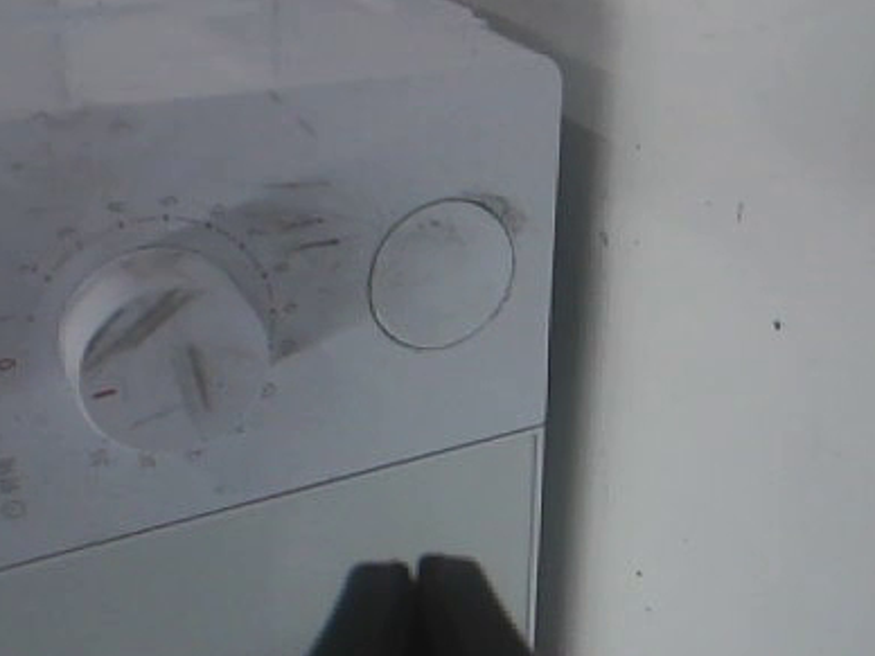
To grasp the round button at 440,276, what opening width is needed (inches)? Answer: Around 1.4 inches, I'd say.
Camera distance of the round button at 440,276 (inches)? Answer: Depth: 9.6 inches.
